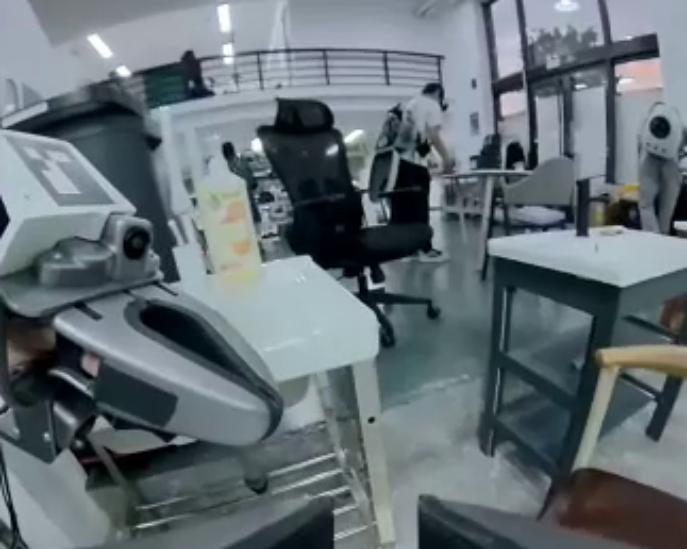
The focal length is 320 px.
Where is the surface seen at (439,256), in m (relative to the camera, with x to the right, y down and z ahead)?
(0.836, -0.174, 2.779)

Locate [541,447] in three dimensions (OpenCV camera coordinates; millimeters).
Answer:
(595, 503, 760)

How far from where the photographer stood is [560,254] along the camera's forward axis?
645mm

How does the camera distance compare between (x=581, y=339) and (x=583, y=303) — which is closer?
(x=583, y=303)

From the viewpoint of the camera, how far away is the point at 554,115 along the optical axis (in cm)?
449.8

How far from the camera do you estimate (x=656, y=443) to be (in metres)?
0.805

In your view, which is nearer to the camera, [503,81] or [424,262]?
[424,262]

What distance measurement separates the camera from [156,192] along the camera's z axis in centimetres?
85.6

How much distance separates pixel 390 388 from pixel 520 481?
566 mm

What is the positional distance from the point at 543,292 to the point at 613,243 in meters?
0.314

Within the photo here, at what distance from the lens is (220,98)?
517.2 centimetres

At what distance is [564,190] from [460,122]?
5.355 metres

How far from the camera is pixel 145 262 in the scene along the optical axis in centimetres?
17.0

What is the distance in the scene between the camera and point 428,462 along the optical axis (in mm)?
1004

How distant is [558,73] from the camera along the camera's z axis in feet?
13.817

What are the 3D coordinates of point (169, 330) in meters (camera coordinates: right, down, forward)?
(-0.096, 0.028, 0.165)

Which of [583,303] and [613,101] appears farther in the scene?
[613,101]

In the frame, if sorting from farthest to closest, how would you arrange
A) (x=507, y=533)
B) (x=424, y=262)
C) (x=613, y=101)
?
1. (x=613, y=101)
2. (x=424, y=262)
3. (x=507, y=533)

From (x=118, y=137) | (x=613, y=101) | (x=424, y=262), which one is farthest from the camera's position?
(x=613, y=101)

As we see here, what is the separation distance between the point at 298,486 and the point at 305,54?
674.0 centimetres

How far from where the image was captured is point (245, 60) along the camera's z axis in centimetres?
540.7

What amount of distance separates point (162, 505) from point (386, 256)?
1194mm

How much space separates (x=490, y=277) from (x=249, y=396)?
2252mm
